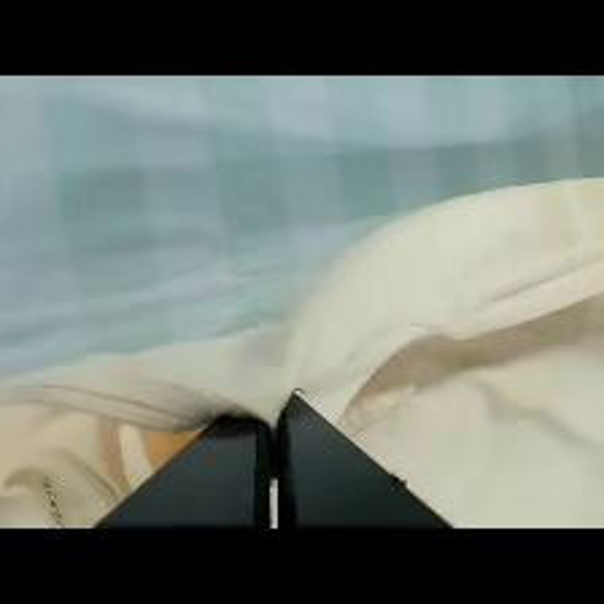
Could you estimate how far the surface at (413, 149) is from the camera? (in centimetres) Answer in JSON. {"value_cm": 40.0}
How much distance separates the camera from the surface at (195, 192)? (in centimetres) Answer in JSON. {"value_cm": 31.7}
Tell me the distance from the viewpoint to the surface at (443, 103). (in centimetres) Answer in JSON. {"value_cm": 41.7}
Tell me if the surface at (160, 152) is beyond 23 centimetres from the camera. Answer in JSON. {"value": true}
